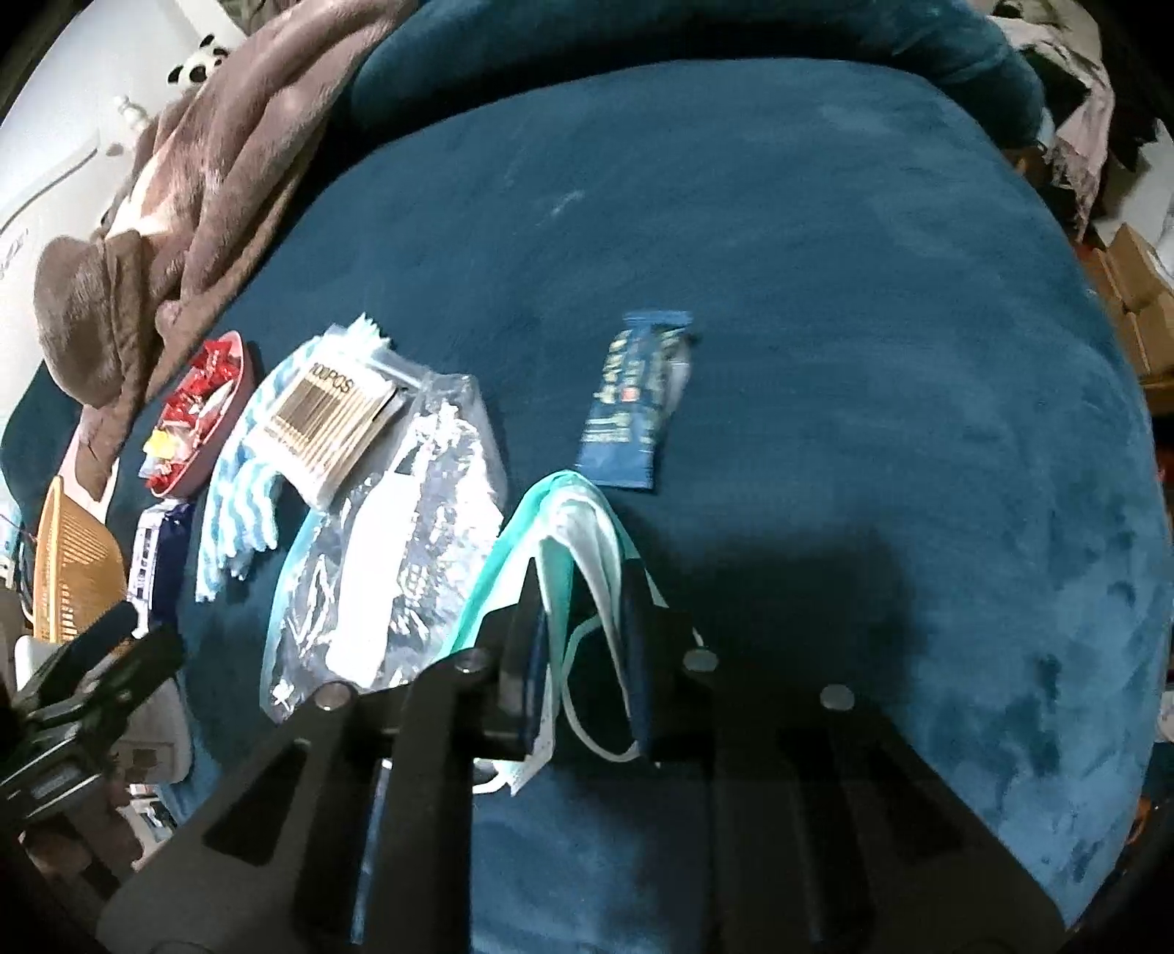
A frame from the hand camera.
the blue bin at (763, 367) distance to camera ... not in the image
